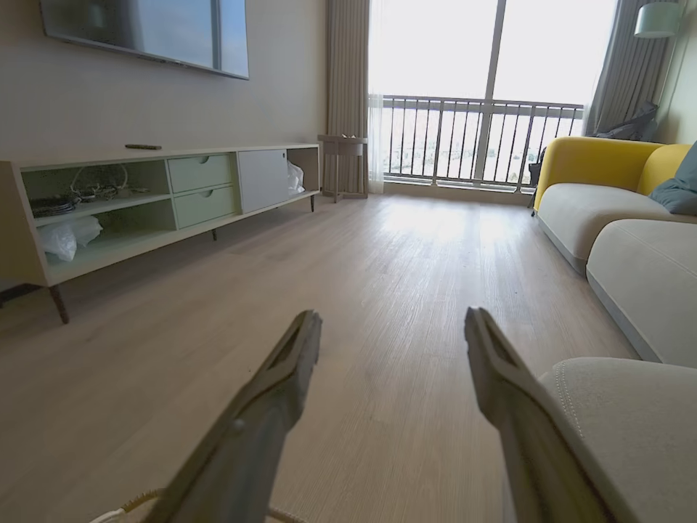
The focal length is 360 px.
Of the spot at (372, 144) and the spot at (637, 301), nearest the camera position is the spot at (637, 301).
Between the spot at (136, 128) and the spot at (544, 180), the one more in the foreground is the spot at (136, 128).
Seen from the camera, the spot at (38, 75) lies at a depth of 1.2 meters.
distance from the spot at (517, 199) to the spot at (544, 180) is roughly 0.7 meters
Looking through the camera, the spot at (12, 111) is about 1.2 meters away.
